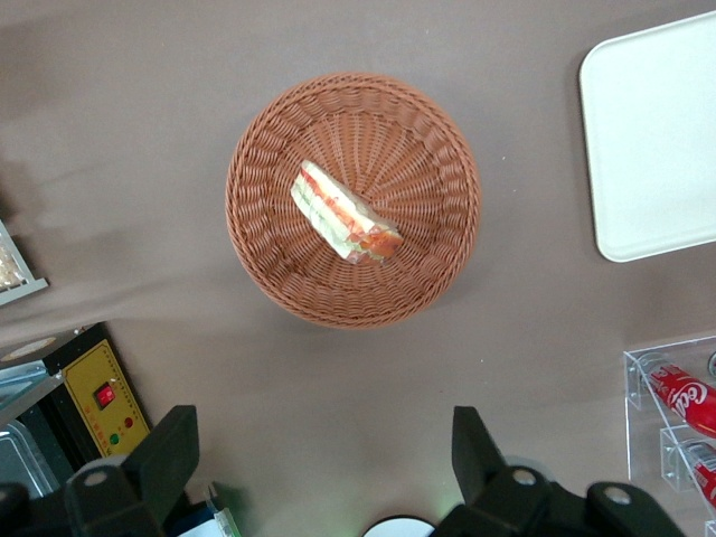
**Can you see whether the round wicker basket or the sandwich is farther from the camera? Answer in a sentence.**
The round wicker basket is the more distant one.

**Jaw opening for the sandwich? Answer in a sentence.**
It's about 5.6 cm across.

**I'm curious how wide the round wicker basket is. Tell me briefly.**
Best guess: 29.1 cm.

**i need the depth for the cream tray
Tell me briefly.**
Estimated at 52.4 cm.

**The sandwich at x=344, y=216 is how far from the round wicker basket at x=436, y=257? Tell me briefly.**
Looks like 14.9 cm.

